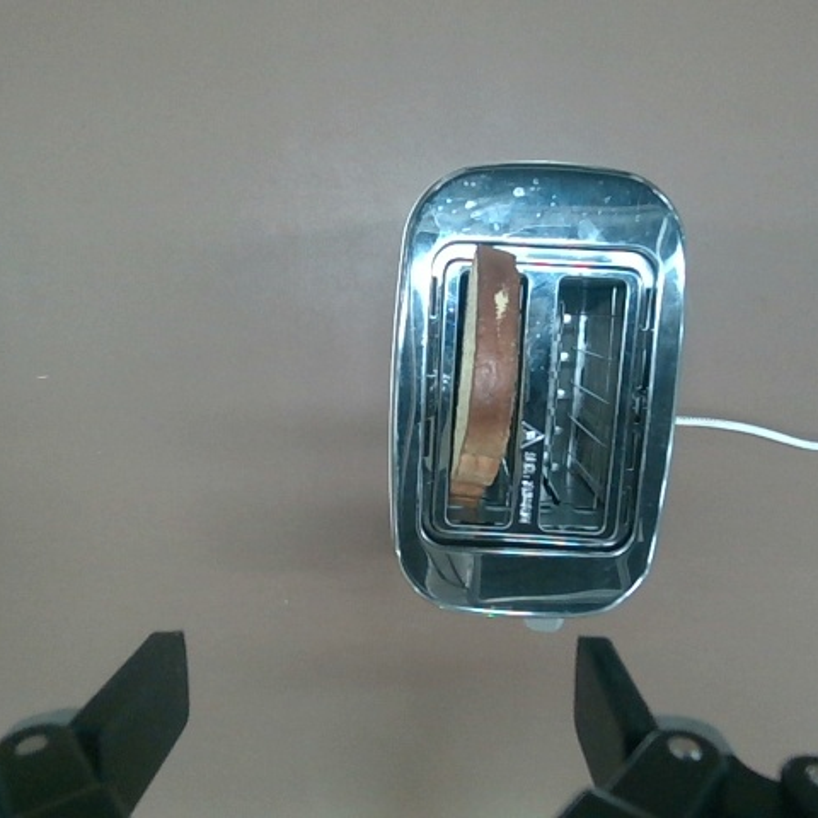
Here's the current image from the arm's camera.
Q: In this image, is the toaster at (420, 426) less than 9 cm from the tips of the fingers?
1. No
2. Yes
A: 1
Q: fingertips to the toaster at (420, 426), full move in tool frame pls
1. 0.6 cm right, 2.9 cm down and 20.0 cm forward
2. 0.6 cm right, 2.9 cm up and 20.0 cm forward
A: 2
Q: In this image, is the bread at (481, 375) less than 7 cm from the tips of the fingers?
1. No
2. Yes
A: 1
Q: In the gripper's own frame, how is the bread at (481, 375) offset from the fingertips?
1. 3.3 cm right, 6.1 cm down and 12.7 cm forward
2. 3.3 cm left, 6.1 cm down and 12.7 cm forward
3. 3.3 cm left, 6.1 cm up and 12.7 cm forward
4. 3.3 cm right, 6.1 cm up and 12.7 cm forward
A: 4
